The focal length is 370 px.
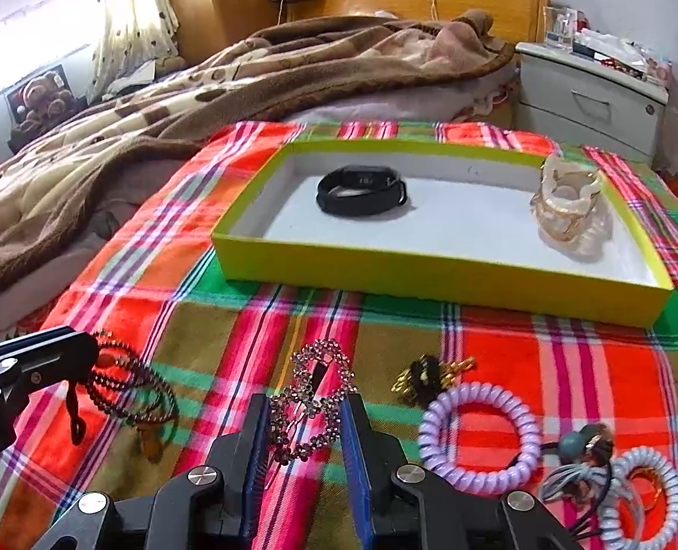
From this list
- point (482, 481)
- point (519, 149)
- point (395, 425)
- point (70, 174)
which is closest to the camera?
point (482, 481)

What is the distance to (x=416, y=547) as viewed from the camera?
0.061m

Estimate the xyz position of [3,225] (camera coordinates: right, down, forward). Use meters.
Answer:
(-0.672, -0.127, 0.501)

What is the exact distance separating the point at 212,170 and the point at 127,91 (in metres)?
2.106

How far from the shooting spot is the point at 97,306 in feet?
0.702

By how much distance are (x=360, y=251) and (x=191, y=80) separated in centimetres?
111.1

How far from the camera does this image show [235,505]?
6.5cm

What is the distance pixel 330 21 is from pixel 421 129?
117.7cm

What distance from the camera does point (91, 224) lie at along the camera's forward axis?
16.75 inches

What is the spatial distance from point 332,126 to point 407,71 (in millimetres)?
370

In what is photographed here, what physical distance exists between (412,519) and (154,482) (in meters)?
0.123

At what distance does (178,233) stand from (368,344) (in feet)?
0.611

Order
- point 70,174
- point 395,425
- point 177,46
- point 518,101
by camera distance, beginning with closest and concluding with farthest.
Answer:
point 395,425 → point 70,174 → point 518,101 → point 177,46

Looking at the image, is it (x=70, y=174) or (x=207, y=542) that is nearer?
(x=207, y=542)

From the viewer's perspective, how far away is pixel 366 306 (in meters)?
0.196

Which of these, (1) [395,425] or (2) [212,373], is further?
(2) [212,373]

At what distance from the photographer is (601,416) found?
13.3 cm

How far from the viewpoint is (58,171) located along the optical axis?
0.583 metres

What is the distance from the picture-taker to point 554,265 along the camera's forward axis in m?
0.208

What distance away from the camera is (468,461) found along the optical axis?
5.08 inches

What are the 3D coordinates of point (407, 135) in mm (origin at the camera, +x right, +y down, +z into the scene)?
(76, -151, 370)

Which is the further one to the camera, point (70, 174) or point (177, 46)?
point (177, 46)

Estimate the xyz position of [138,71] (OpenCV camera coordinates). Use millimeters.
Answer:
(-1255, -1386, 1854)
